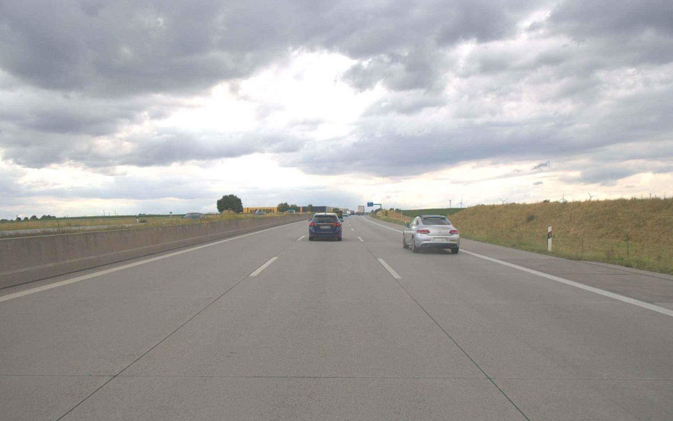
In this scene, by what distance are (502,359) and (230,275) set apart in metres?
9.13

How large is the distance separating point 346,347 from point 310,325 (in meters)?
1.43

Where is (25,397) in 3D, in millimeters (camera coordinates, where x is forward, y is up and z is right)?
(4898, -1467, -2555)

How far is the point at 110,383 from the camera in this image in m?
5.35

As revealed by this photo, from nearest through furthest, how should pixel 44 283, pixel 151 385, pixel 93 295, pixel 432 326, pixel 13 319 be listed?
pixel 151 385, pixel 432 326, pixel 13 319, pixel 93 295, pixel 44 283

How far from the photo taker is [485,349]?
6.68 meters

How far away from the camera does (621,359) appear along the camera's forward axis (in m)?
6.29

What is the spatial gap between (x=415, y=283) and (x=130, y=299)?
19.2ft

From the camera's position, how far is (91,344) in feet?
22.2

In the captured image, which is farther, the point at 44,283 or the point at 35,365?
the point at 44,283

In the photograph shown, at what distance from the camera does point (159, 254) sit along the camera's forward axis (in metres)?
21.0

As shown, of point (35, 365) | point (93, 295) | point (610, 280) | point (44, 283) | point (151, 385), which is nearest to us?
point (151, 385)

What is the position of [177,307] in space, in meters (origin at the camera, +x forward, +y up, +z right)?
(9.43, -1.47, -2.53)

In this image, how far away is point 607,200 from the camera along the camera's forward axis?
72.2 meters

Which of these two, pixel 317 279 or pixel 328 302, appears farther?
pixel 317 279

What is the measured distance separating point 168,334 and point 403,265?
35.8 feet

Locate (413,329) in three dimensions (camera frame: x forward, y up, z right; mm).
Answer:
(7771, -1499, 1021)

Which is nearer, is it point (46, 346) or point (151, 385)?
point (151, 385)

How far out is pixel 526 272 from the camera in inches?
615

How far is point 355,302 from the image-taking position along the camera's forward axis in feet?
33.4

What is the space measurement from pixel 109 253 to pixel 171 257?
309cm

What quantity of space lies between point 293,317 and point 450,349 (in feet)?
9.25

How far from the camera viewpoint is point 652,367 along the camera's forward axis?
5919 millimetres
